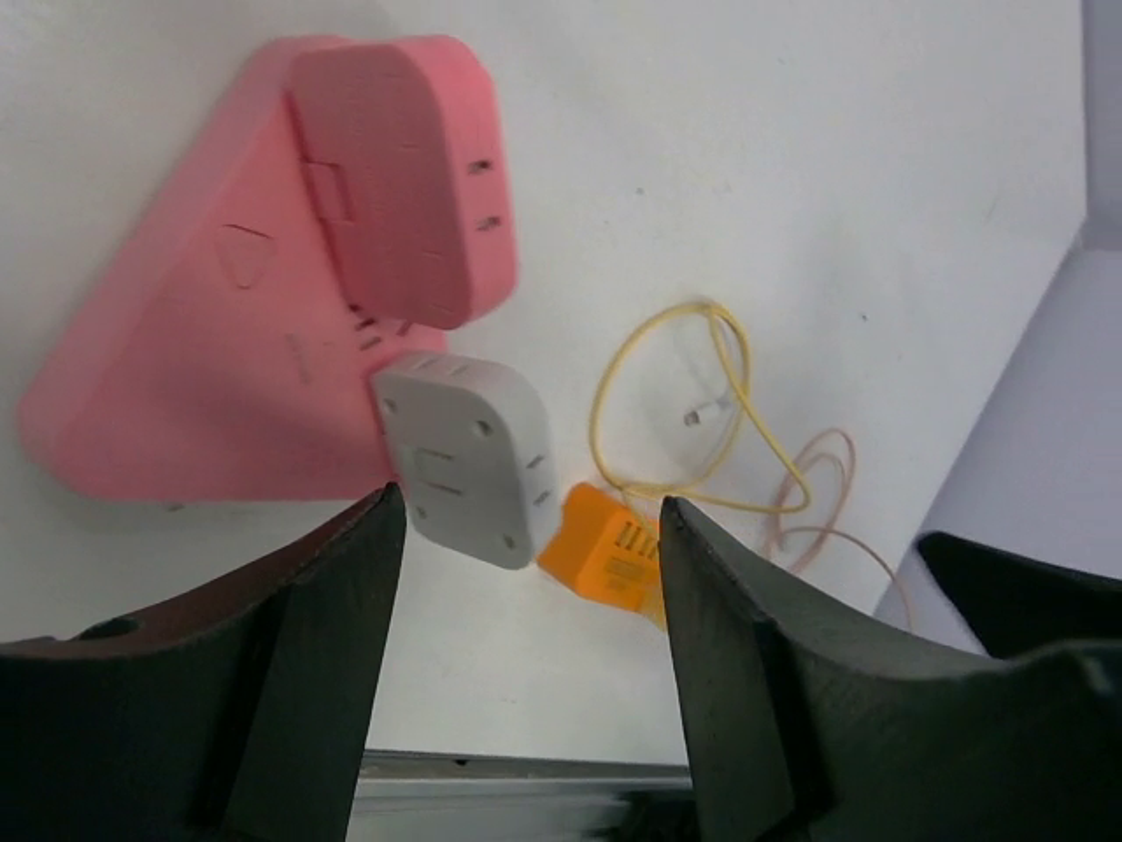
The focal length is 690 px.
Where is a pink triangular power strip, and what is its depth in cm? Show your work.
Position in the image: (193, 351)
Opposite edges: (167, 501), (458, 43)
Apparent size = sqrt((458 - 167)**2 + (501 - 43)**2) = 543 px
Physical size ~ 13.2 cm
Depth = focal length * physical size / apparent size = 690 * 13.2 / 543 = 16.8 cm
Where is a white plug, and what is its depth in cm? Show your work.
Position in the image: (460, 456)
Opposite edges: (446, 355), (504, 567)
Apparent size = sqrt((504 - 446)**2 + (567 - 355)**2) = 220 px
Physical size ~ 6.7 cm
Depth = focal length * physical size / apparent size = 690 * 6.7 / 220 = 21.0 cm
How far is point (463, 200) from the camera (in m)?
0.165
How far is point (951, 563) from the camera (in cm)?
28.4
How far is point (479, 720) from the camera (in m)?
0.362
